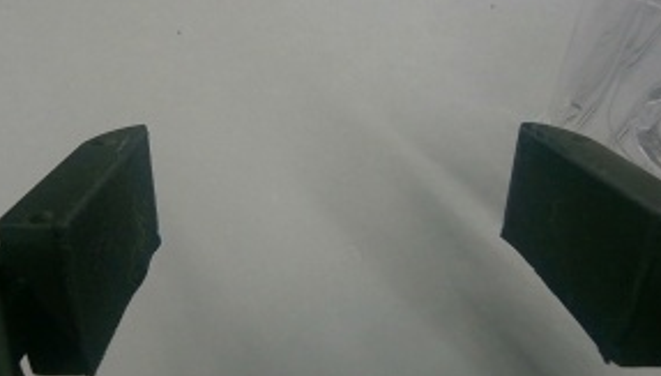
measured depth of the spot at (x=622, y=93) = 5 inches
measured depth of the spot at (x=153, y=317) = 6 inches
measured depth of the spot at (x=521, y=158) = 4 inches
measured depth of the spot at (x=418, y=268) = 5 inches
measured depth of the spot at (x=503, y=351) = 5 inches
